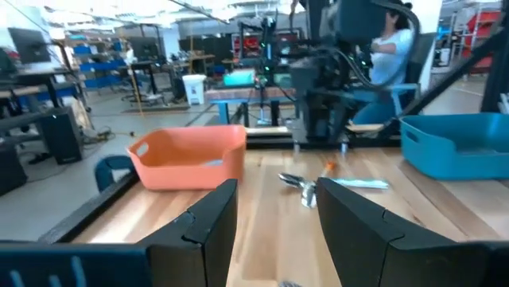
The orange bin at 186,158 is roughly 18.8 centimeters across.
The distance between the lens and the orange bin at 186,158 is 56.2 centimeters.
